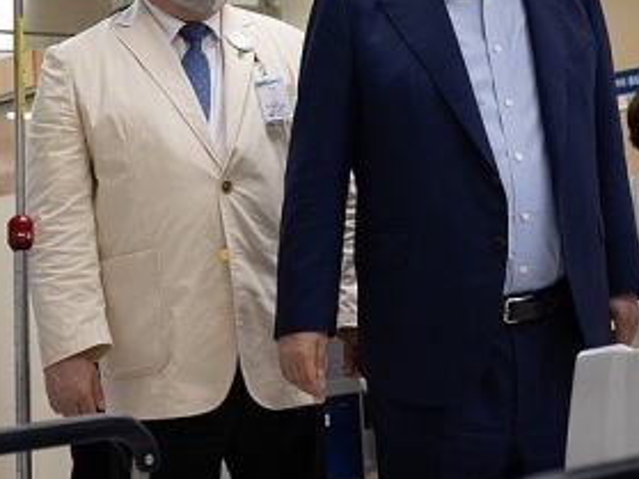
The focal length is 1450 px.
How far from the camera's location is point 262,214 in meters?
2.30

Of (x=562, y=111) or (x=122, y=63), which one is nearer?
(x=562, y=111)

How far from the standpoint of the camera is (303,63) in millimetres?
1955

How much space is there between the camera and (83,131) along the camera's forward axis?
2318mm

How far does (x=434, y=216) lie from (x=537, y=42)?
29 cm

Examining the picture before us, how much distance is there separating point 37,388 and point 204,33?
3210mm

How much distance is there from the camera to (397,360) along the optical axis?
185 centimetres

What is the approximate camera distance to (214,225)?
2.26 m

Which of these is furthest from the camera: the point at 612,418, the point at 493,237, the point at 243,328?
the point at 243,328

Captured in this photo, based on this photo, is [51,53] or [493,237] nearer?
[493,237]

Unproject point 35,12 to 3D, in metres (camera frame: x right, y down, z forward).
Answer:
(-1.47, -1.18, 7.68)

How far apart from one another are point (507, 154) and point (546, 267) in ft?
0.51

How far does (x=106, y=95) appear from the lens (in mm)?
2296

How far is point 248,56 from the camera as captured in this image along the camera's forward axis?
2391 millimetres

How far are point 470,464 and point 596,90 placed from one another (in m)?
0.57

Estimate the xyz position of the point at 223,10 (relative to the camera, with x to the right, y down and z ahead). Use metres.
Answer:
(-0.16, -0.38, 2.43)

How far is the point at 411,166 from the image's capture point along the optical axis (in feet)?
6.13

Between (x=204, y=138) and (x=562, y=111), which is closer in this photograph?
(x=562, y=111)

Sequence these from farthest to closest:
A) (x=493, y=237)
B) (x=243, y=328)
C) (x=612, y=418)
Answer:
(x=243, y=328) → (x=493, y=237) → (x=612, y=418)

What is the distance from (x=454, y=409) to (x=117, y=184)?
74 centimetres

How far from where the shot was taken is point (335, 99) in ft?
6.28

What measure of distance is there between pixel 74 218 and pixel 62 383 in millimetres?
251

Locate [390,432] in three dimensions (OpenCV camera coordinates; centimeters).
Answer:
(9, 25, 188)
